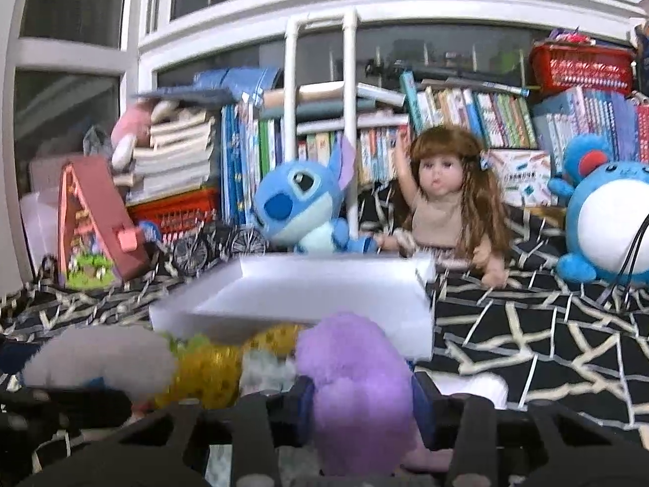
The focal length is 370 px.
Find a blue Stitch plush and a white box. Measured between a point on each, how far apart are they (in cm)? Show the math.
Blue Stitch plush: at (298, 199), depth: about 51.2 cm
White box: at (246, 295), depth: about 47.7 cm
Offset across the image: about 15.1 cm
Depth offset = 51.2 - 47.7 = 3.5 cm
Straight-line distance = sqrt(offset across the image^2 + depth offset^2) = sqrt(15.1^2 + 3.5^2) = 15.5 cm
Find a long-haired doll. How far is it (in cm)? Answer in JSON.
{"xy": [447, 185], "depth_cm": 49.3}
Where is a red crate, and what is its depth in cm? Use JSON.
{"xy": [561, 66], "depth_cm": 53.4}
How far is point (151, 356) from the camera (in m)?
0.155
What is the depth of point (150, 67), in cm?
77.1
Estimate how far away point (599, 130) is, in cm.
53.8
